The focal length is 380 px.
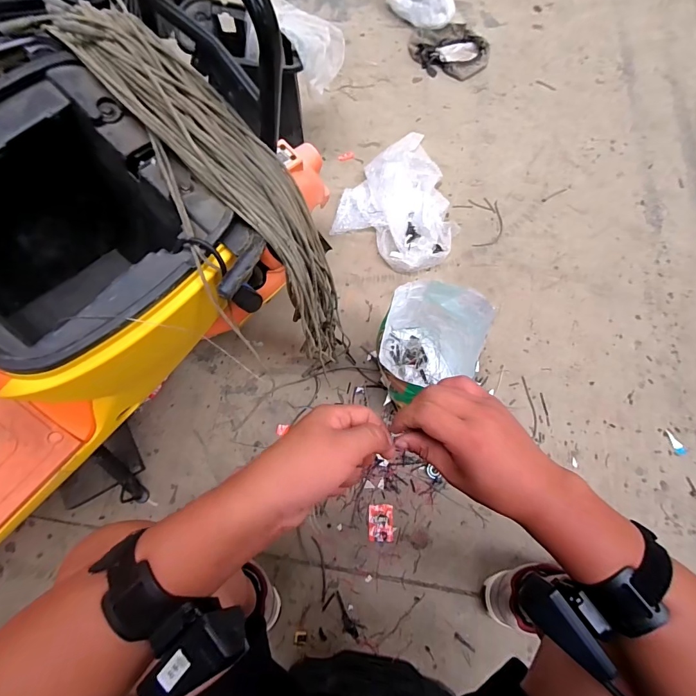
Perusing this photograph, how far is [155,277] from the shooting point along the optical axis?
39.1 centimetres

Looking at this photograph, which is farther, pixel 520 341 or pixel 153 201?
pixel 520 341

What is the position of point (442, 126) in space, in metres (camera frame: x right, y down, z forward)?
(0.327, -0.761, 1.293)

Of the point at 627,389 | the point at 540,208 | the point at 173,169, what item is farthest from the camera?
the point at 540,208

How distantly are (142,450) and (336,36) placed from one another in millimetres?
1158

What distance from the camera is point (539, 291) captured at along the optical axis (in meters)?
1.024

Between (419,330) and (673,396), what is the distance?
64.4 centimetres

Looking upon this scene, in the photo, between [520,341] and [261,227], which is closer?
[261,227]

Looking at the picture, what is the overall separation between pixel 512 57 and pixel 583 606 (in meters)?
1.824

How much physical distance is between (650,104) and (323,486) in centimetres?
186.2

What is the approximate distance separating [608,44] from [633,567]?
6.633 ft

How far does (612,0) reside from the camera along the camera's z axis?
1601mm

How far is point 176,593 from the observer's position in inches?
9.80

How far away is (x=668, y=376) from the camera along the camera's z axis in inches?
36.45

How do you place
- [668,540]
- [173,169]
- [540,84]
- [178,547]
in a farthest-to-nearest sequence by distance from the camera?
[540,84] > [668,540] > [173,169] > [178,547]

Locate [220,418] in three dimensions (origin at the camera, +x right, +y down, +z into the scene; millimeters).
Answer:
(-294, 162, 878)

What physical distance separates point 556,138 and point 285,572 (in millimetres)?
1534

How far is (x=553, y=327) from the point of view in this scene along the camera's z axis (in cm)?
98.1

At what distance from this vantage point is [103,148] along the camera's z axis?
418 millimetres

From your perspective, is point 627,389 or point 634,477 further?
point 627,389

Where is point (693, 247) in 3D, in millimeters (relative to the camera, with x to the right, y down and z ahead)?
(1015, -294, 1087)

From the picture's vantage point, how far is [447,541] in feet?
2.549

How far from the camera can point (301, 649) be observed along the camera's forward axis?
705 millimetres
